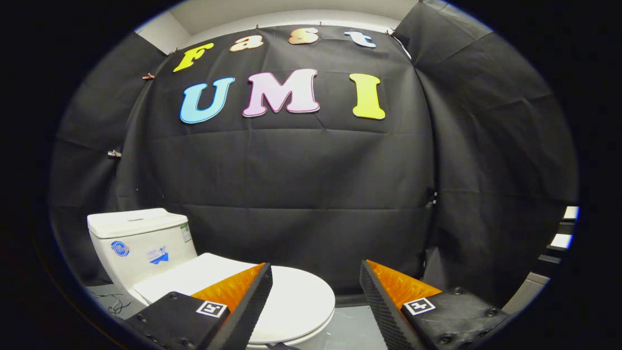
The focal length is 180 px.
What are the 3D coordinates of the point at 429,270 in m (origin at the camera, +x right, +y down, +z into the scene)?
(0.611, 0.552, 0.668)

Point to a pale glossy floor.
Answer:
[346, 338]

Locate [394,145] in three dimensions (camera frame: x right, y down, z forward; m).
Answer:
(0.390, -0.168, 0.791)

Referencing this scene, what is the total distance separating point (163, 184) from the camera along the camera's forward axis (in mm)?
733

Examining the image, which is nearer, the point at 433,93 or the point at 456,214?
the point at 456,214

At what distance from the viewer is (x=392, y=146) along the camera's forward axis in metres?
0.79

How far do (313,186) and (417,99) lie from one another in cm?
79.0

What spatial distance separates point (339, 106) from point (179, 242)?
894 millimetres

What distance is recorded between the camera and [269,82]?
32.17 inches

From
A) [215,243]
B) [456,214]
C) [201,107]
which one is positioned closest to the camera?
[456,214]

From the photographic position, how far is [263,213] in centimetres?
74.2

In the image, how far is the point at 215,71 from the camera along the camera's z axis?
83.5cm

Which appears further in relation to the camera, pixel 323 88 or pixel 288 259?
pixel 323 88

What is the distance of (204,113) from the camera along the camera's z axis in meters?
0.79

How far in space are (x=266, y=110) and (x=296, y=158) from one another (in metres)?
0.31

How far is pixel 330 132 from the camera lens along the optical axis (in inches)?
31.24

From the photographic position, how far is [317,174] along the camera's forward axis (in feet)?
2.53

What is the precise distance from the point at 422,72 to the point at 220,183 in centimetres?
131.2
